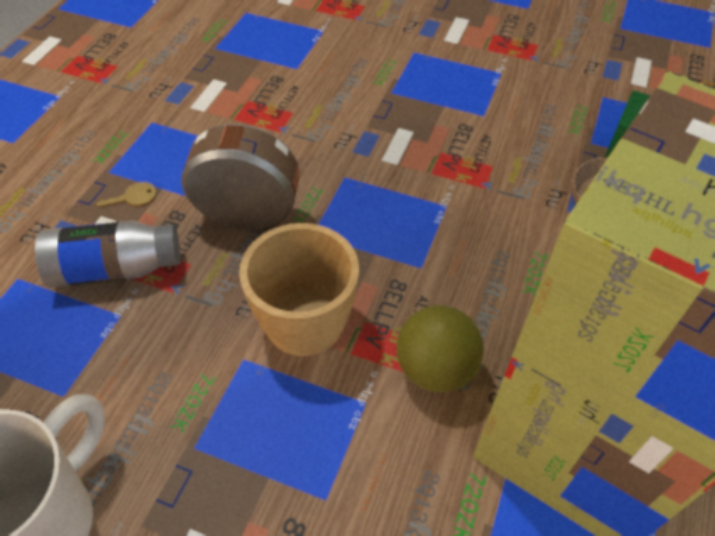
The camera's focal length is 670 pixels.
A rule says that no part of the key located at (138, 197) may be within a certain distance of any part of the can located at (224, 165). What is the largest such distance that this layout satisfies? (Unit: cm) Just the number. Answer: 4.7
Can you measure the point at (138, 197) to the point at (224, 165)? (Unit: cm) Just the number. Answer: 11.5
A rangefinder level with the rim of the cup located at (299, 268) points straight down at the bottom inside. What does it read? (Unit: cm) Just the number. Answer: 5.8
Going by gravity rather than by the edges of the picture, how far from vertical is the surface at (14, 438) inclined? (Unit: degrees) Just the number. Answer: 5
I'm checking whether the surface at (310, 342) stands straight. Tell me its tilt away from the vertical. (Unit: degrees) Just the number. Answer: 11
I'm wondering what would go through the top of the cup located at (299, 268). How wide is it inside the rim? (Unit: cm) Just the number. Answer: 6.7
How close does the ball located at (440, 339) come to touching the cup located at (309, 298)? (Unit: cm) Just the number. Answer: 3.6
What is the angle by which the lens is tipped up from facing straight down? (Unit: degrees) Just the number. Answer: 37
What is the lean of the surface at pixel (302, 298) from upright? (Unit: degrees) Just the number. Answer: 89
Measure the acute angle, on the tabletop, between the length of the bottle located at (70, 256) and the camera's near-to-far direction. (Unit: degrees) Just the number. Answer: 81
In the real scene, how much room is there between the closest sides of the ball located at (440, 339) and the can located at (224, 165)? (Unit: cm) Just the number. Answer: 13.0
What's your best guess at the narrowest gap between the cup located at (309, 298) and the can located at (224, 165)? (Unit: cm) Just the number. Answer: 4.4
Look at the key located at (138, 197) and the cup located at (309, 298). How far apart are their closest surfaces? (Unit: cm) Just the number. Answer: 14.3
